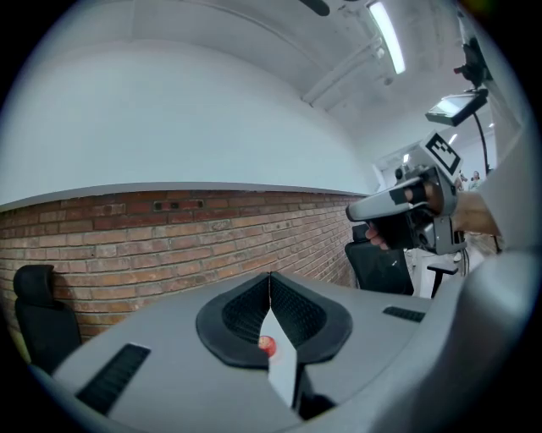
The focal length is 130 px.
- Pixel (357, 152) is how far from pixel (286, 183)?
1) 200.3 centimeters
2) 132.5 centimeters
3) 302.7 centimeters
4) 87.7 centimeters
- 3
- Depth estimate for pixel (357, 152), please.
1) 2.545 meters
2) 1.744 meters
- 1
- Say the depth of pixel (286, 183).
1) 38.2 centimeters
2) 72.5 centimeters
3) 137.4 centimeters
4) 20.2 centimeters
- 2
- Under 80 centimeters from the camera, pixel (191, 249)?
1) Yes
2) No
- 1
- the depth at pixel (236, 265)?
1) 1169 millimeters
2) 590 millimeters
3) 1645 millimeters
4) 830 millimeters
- 2
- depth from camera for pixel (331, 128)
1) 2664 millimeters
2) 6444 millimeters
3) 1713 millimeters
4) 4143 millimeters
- 3
